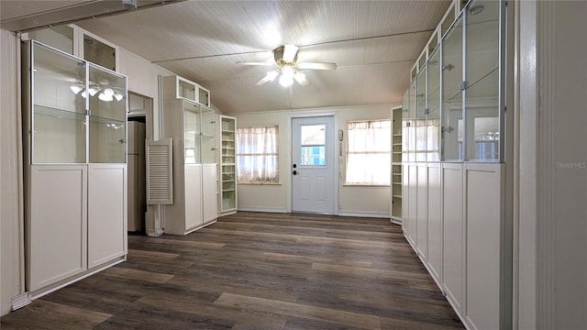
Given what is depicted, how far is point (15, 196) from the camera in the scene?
66.3 inches

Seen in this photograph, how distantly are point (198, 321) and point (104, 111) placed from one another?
238cm

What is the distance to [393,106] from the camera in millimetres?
4309

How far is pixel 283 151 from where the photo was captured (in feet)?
16.4

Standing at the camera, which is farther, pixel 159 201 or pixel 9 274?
pixel 159 201

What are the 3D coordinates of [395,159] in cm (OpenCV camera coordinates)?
(184, -9, 414)

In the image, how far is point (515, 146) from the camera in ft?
2.43

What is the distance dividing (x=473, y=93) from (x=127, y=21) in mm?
3230

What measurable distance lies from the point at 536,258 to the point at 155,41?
3.65 metres

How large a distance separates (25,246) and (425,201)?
339cm

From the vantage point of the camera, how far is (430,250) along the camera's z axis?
211 centimetres

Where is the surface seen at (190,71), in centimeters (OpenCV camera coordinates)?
(-163, -149, 364)

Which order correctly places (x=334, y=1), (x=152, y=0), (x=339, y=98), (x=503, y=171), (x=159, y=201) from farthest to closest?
(x=339, y=98), (x=159, y=201), (x=334, y=1), (x=152, y=0), (x=503, y=171)

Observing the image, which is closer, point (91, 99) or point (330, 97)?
point (91, 99)

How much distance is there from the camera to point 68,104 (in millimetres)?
2201

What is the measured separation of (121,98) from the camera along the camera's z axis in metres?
2.58

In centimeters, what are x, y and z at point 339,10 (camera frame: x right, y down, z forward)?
(46, -155, 230)

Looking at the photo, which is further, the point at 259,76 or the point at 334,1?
the point at 259,76

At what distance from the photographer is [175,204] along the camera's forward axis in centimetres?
343

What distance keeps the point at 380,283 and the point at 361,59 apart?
2.86m

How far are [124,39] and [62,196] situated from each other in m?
1.92

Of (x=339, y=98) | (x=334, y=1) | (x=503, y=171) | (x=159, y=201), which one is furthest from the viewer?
(x=339, y=98)

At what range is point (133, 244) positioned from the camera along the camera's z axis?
304 centimetres
